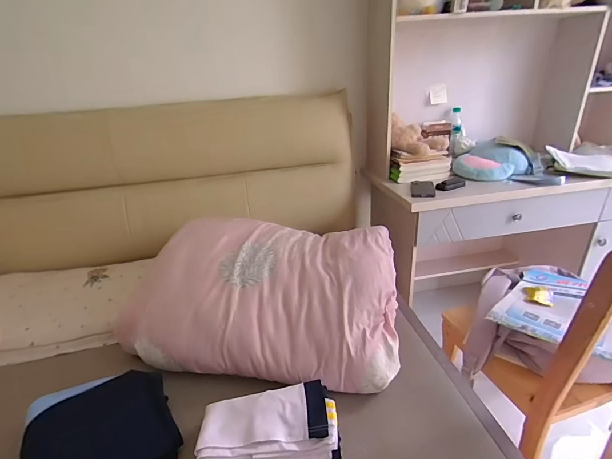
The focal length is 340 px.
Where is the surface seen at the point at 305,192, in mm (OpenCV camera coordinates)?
(-2, -145, 1444)

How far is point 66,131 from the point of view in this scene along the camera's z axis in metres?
1.78

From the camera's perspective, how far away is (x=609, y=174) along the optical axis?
4.211 feet

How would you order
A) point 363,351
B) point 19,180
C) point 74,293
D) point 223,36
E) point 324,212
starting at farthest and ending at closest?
1. point 223,36
2. point 19,180
3. point 324,212
4. point 74,293
5. point 363,351

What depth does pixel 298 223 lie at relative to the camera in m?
1.46

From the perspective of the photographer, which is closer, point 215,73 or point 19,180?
point 19,180

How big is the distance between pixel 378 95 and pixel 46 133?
62.34 inches

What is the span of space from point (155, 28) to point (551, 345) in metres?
2.29

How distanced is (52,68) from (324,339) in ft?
6.66

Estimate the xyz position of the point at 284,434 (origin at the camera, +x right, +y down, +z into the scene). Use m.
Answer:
(-0.039, 0.378, 0.601)

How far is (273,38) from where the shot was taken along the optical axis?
6.236ft

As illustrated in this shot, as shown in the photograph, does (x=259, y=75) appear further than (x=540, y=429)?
Yes

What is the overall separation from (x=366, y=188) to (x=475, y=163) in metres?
0.49

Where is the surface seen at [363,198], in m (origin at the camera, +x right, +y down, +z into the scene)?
(0.283, -0.141, 1.701)

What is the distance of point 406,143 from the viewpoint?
1378 mm

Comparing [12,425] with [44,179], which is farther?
[44,179]

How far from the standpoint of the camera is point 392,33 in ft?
4.11

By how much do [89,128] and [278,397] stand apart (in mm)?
1785

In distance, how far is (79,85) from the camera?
1.93m

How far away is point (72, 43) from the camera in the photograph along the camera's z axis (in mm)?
1876

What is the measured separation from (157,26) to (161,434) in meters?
2.06

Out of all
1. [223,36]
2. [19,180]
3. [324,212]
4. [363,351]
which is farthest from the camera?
[223,36]

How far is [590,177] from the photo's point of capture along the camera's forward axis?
52.69 inches
